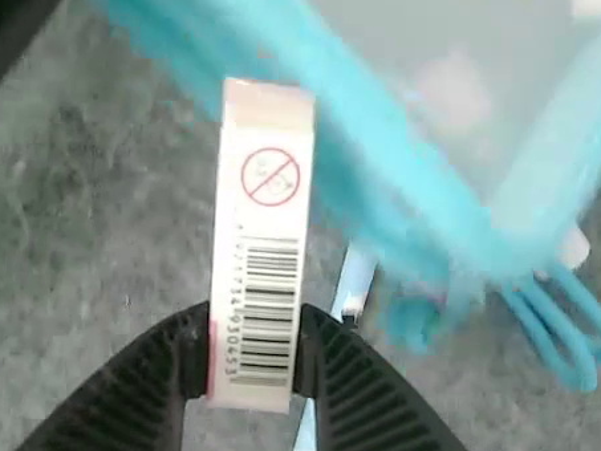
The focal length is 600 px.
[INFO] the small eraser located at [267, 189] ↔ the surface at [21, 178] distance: 13.4 centimetres
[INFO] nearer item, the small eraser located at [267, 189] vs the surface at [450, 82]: the small eraser located at [267, 189]
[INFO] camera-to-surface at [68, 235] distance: 20.7 centimetres
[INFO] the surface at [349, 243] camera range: 21.1 centimetres
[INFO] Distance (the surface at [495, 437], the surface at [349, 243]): 9.8 centimetres
